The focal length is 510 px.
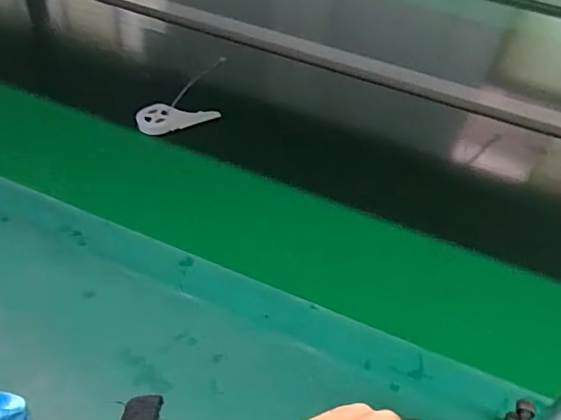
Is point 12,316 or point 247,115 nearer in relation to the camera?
point 12,316

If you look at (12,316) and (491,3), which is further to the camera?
(491,3)

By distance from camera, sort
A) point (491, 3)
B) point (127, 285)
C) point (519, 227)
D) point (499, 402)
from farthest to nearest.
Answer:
point (519, 227), point (491, 3), point (127, 285), point (499, 402)

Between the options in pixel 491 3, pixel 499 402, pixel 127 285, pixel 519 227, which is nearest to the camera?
pixel 499 402

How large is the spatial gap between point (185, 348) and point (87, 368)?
0.072 metres

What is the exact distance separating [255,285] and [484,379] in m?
0.194

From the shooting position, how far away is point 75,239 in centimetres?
46.0

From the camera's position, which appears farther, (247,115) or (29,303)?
(247,115)

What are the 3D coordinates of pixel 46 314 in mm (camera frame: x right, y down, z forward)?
(-184, 83, 404)

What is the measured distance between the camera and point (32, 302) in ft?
1.348

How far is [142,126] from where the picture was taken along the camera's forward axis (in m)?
0.589

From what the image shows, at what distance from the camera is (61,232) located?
46.4 cm

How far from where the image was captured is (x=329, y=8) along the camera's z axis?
5.386ft

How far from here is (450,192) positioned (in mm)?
1266

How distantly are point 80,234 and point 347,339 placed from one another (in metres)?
0.253

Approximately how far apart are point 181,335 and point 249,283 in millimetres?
73

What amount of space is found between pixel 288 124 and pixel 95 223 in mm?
864

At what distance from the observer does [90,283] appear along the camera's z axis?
0.429 m

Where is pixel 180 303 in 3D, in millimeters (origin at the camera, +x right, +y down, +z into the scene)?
(-82, 77, 419)

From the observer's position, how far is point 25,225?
1.540ft

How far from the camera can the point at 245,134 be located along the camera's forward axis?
4.219 feet

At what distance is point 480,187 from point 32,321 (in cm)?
108.8

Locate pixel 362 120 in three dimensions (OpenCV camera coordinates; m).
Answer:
(0.197, -0.218, 1.239)
